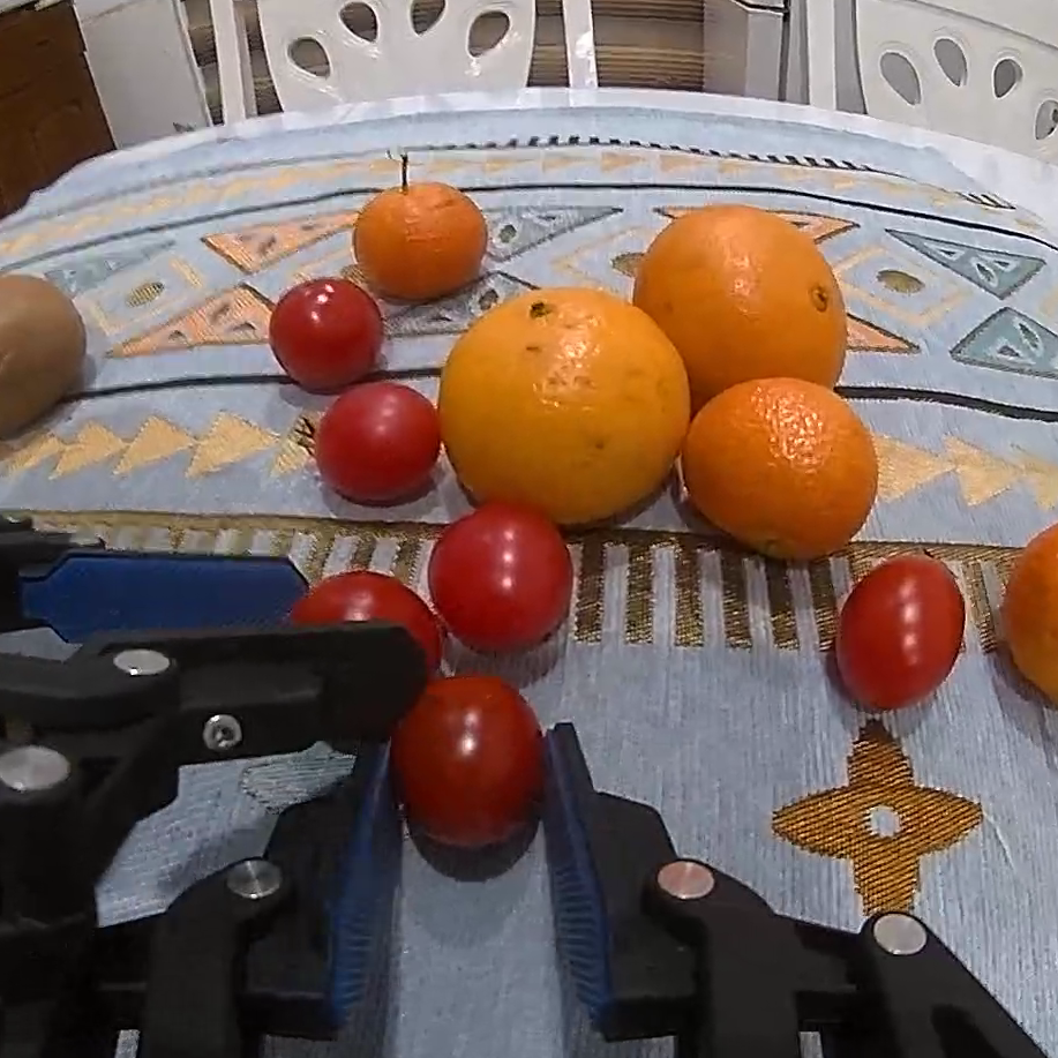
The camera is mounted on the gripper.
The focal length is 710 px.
Query: With y measured upward from the image's bottom edge, is the y of the tomato at 466,748 less than the y of the brown kiwi? Return JSON.
Result: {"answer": "yes"}
Query: If the gripper were directly over the mandarin at 781,462 but should be over the brown kiwi, which way should it shift to correct the error, left or right? Return JSON.
Result: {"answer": "left"}
Query: Were the wrist camera rolled upside down about its lens axis, would the mandarin at 781,462 show up to the left or right of the brown kiwi? Return JSON.
Result: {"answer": "left"}
Query: To touch the brown kiwi, would the camera have to travel farther than the tomato at 466,748 is from it? Return JSON.
Result: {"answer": "yes"}
Query: When rendering a z-buffer whose values increase with distance from the camera, which has the smaller value, the tomato at 466,748 or the brown kiwi? Return JSON.
Result: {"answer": "the tomato"}
